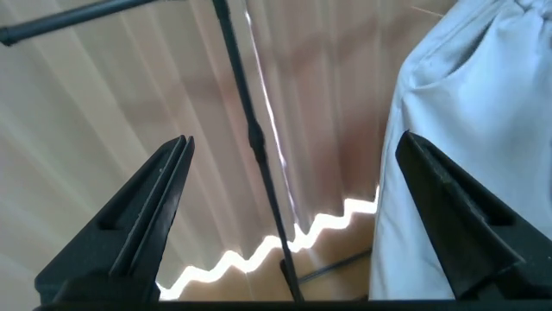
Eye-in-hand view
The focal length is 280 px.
[request] how far is it the point at 232,183 to the point at 47,42
Options: 1328 millimetres | 305 millimetres | 637 millimetres
[reply] 637 millimetres
[request] is the camera less than 61 millimetres away from the point at 504,261
Options: No | Yes
[reply] No
[request] how far away is the point at 261,204 from the point at 486,58
Options: 884 millimetres | 435 millimetres
[reply] 884 millimetres
[request] Depth reading at the point at 232,183?
Options: 1023 millimetres | 1997 millimetres
[reply] 1023 millimetres
[request] For this photo, is the point at 197,263 or the point at 105,225 closer to the camera?
Options: the point at 105,225 | the point at 197,263
[reply] the point at 105,225
[request] I'd like to know the distance between the point at 504,261 and the point at 197,263.
Options: 822 millimetres | 1904 millimetres | 540 millimetres | 1251 millimetres
[reply] 1251 millimetres
